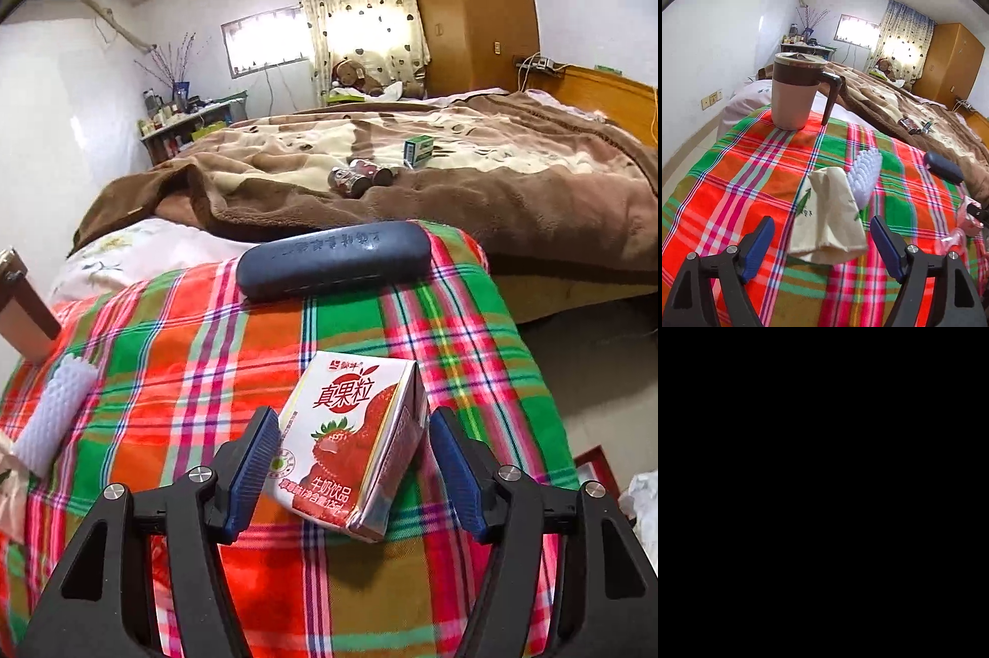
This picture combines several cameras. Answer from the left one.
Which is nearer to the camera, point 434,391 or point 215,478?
point 215,478

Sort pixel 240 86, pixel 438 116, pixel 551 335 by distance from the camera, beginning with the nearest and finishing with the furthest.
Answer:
pixel 551 335, pixel 438 116, pixel 240 86

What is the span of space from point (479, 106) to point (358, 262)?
1.57 metres

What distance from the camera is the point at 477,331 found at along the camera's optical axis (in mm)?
176

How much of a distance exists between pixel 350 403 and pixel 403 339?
7.8 cm

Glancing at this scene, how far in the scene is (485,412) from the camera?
0.457 ft

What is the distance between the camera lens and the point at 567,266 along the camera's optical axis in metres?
0.42

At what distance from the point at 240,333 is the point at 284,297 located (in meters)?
0.04

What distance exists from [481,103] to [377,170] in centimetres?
123.6

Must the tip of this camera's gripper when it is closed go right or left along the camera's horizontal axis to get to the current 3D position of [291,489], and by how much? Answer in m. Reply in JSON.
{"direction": "left", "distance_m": 0.024}

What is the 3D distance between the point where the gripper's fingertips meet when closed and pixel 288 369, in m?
0.07

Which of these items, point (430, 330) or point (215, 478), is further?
point (430, 330)

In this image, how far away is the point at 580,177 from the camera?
0.41 m

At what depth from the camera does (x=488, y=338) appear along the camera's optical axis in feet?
0.56

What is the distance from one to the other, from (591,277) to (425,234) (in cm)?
47.7

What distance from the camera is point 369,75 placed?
171.0cm

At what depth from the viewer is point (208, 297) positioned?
25.6cm

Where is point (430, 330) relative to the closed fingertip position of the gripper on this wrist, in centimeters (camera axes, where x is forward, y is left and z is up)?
(5.6, -5.2, 3.9)

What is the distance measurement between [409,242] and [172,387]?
198 mm

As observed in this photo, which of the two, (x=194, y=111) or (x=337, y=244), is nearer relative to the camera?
(x=337, y=244)

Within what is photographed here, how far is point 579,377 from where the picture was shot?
61.1 centimetres

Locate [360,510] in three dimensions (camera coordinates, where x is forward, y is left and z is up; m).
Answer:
(0.090, -0.009, -0.060)

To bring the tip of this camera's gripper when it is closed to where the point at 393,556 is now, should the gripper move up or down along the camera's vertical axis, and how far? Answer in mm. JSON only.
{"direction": "down", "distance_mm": 56}

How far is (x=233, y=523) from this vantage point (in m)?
0.07

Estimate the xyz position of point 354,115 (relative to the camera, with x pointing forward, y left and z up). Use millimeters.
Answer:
(1088, -92, 898)

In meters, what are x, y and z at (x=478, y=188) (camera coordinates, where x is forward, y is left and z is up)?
(0.418, -0.232, 0.224)

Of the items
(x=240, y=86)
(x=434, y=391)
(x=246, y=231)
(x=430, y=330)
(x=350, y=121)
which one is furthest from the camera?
(x=240, y=86)
